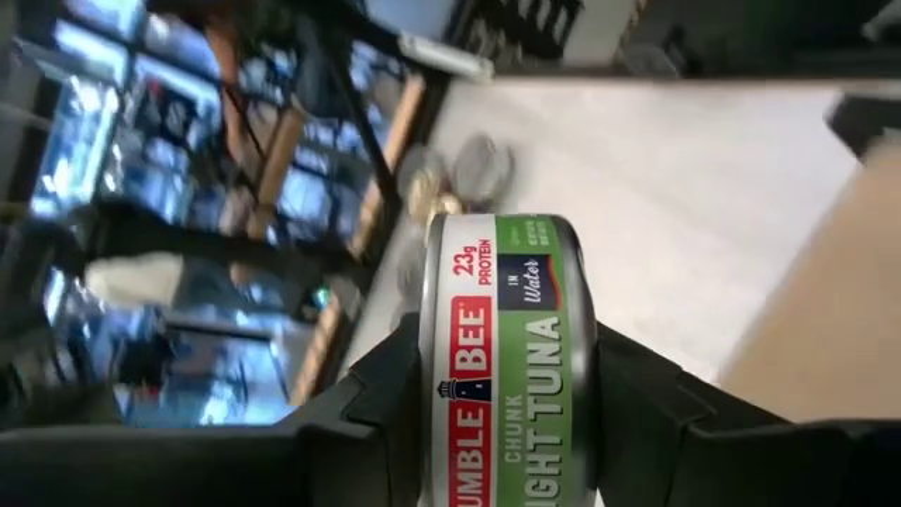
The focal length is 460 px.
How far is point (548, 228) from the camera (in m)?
0.10
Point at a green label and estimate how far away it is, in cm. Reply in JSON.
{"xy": [532, 402], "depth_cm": 7.9}
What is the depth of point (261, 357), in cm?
394.1
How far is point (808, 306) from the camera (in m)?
0.16
